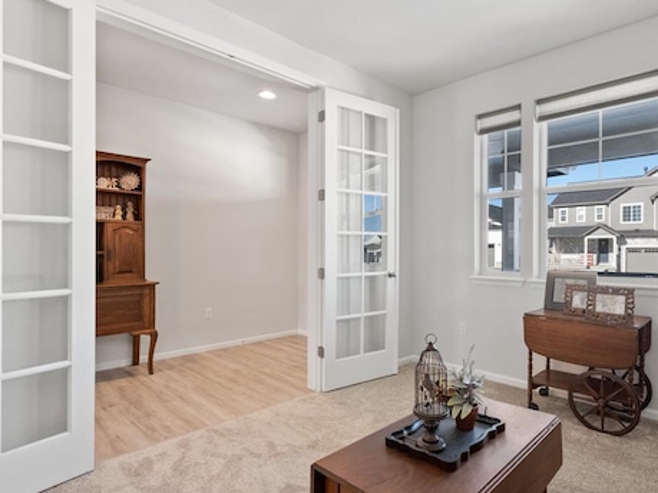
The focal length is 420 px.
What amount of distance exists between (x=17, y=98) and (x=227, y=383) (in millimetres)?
2394

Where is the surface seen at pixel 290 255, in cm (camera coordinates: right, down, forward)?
(-47, 12, 546)

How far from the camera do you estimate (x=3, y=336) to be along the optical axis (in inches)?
78.0

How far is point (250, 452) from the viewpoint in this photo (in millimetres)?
2312

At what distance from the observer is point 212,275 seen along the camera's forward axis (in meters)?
4.75

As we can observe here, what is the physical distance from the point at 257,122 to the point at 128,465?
3.83 m

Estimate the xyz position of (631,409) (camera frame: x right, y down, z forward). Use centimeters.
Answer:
(192, 103, 247)

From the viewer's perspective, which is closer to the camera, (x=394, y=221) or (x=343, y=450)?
(x=343, y=450)

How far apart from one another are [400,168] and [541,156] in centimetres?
125

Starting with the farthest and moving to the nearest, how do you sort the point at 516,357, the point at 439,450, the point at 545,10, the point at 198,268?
the point at 198,268 → the point at 516,357 → the point at 545,10 → the point at 439,450

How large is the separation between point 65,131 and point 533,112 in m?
3.07

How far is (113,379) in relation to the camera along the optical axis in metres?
3.74

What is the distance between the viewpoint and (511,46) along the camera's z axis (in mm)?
3049

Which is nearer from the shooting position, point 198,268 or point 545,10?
point 545,10

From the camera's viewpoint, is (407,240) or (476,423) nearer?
(476,423)

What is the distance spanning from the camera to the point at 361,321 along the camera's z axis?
11.5 feet

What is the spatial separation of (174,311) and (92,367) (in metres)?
2.28

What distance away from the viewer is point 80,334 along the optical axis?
215 cm

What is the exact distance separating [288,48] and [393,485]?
2.91 m

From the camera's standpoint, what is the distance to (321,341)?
328 cm

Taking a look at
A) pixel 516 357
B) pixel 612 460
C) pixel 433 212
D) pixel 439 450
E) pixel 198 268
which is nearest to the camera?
pixel 439 450

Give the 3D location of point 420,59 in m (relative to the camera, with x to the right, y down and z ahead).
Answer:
(0.75, -1.50, 3.34)

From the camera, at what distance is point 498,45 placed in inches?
120
